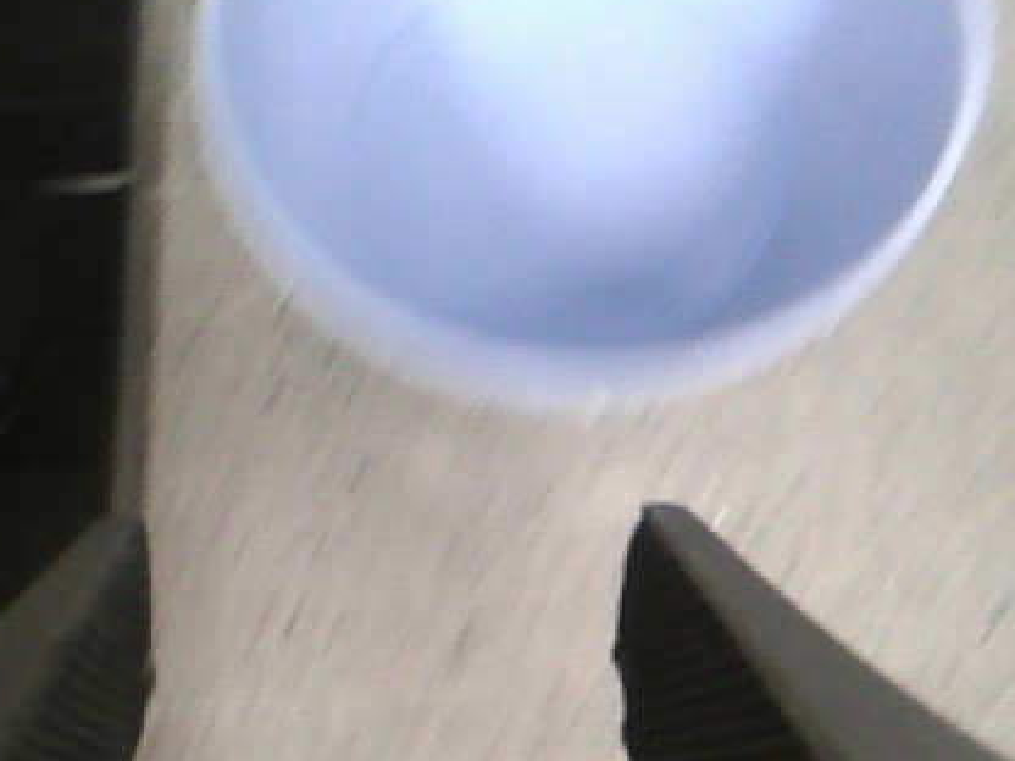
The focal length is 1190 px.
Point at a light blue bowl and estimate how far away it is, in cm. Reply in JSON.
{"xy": [594, 35], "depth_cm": 30.0}
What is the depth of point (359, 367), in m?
0.288
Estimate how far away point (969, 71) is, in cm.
23.0
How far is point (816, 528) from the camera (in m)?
0.266
